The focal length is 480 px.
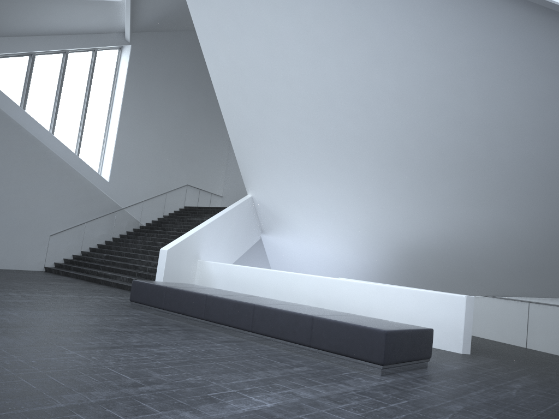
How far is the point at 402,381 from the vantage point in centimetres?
591

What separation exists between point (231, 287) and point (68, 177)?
27.9ft

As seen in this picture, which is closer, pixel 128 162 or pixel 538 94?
pixel 538 94

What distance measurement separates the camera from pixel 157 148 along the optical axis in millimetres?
22154

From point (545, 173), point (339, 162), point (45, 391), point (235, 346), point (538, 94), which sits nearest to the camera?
point (45, 391)

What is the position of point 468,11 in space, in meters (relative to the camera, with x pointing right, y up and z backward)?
(3.14, 3.29, -8.05)

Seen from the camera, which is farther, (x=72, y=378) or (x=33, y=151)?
(x=33, y=151)

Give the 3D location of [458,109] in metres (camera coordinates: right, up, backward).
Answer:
(3.51, 1.95, -9.49)

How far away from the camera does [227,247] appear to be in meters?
16.6

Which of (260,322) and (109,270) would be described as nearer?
(260,322)

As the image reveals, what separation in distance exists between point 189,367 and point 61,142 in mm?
14601

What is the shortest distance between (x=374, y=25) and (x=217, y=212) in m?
13.3

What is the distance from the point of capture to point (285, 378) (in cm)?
529

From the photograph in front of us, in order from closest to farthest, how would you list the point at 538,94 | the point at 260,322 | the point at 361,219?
the point at 260,322
the point at 538,94
the point at 361,219

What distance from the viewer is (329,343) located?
6595 millimetres

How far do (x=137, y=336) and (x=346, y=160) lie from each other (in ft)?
26.0

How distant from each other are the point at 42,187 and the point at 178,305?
10.6 metres

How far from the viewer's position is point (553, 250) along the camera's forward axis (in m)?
10.2

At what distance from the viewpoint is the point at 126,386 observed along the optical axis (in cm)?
426

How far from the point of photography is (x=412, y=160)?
1128 centimetres

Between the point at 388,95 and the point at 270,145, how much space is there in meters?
5.35

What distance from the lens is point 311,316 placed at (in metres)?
6.87

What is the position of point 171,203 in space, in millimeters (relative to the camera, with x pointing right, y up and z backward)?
(-5215, 276, -23297)
